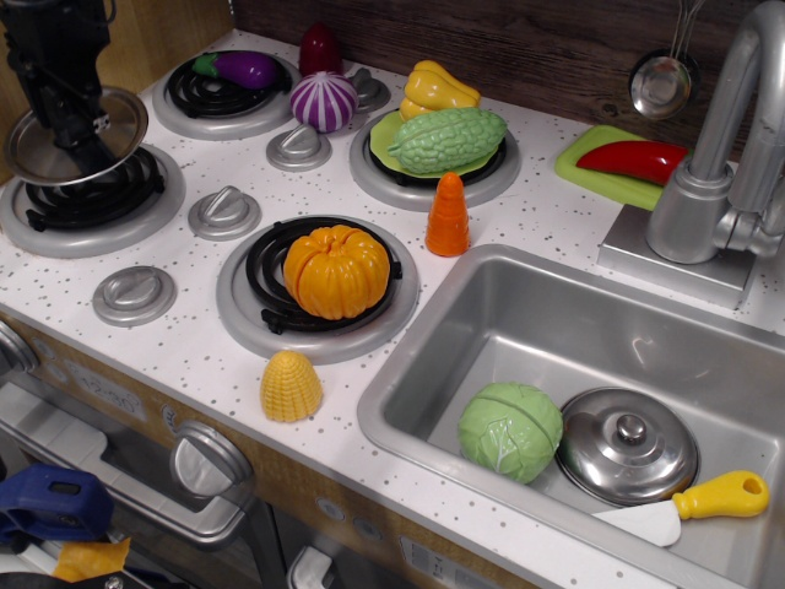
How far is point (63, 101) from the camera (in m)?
0.450
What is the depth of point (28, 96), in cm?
47.9
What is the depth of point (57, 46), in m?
0.437
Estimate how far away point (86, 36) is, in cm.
44.7
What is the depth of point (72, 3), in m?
0.426
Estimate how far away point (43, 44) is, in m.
0.430
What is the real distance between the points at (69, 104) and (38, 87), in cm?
4.2
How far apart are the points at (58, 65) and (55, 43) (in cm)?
1.3
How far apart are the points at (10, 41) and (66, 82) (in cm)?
7.8
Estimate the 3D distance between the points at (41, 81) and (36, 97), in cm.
1.2
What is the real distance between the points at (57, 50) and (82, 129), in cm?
6.0
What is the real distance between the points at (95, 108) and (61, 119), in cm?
3.1
